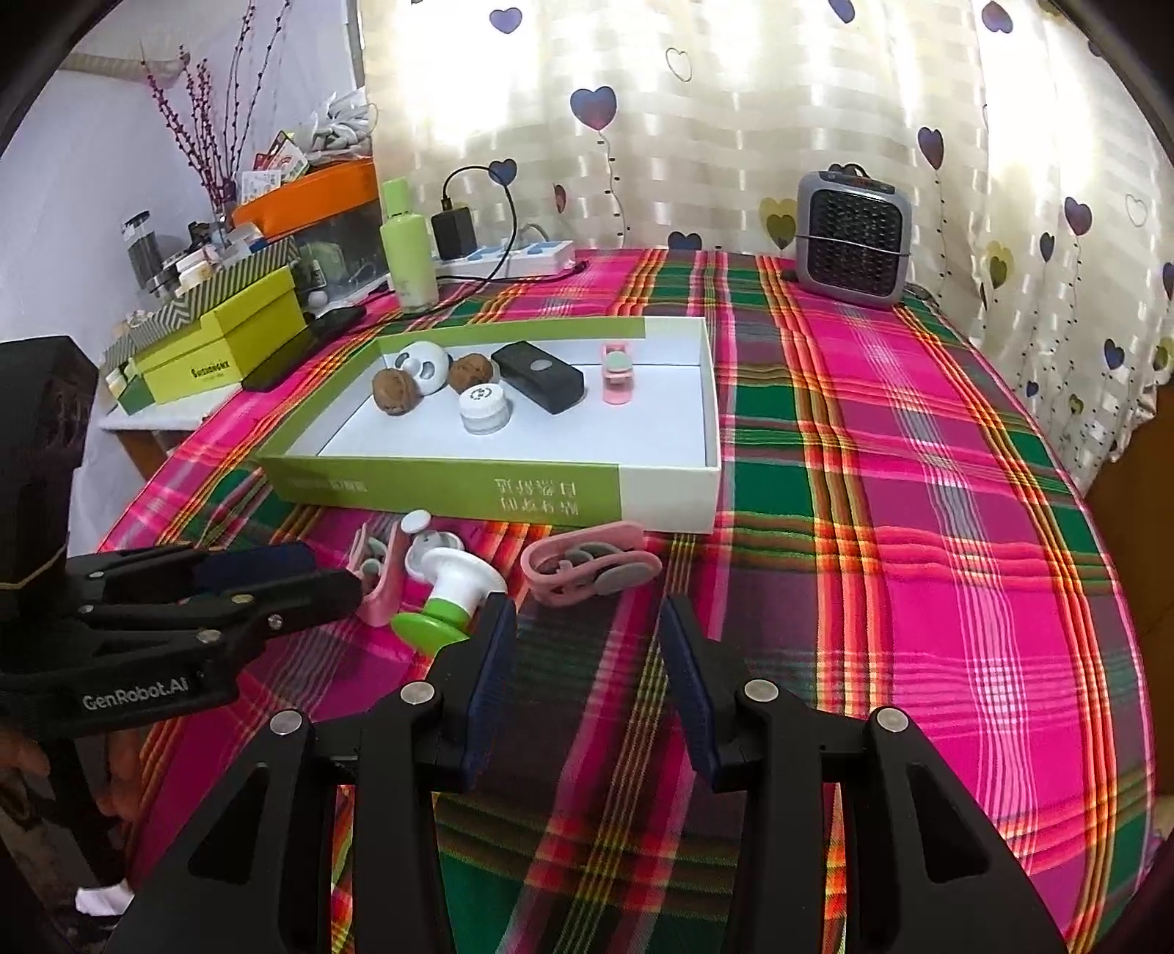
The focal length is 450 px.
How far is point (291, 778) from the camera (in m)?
0.050
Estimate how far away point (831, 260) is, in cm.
34.4
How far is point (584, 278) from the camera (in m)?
0.453
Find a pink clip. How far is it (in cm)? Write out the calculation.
Location: (596, 561)
Opposite edges: (581, 530), (599, 594)
Apparent size = √((599 - 581)² + (594 - 530)²) = 66 px
True size ≈ 2.5 cm
Distance = focal length · true size / apparent size = 450 · 2.5 / 66 = 17.0 cm
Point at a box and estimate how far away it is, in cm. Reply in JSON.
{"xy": [556, 485], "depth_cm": 17.5}
